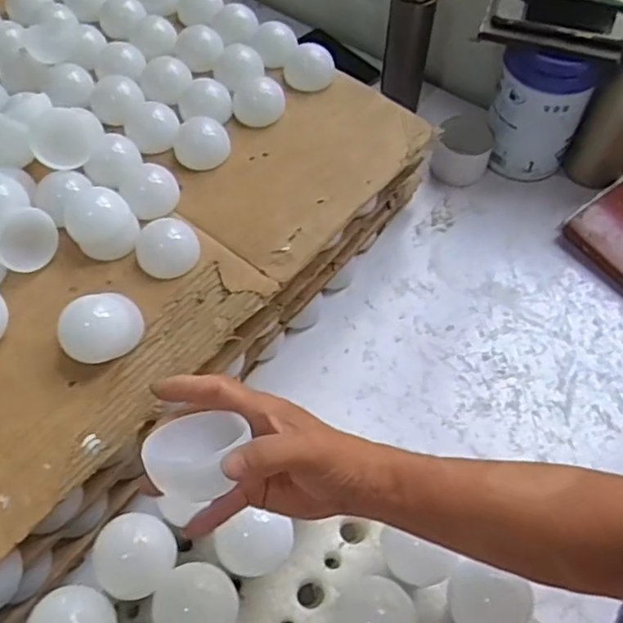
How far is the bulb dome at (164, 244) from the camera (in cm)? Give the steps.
Edge pixels: (135, 248), (200, 248)
Actual span ≈ 6.9 cm
Apparent span = 200 − 135 = 65 px
Focal length ≈ 640 px
Depth = focal length × actual span / apparent span = 640 × 6.9 / 65 = 67.9 cm
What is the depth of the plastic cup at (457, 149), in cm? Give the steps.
Edge pixels: (462, 113), (462, 187)
Actual span ≈ 10.7 cm
Apparent span = 187 − 113 = 74 px
Depth = focal length × actual span / apparent span = 640 × 10.7 / 74 = 92.5 cm
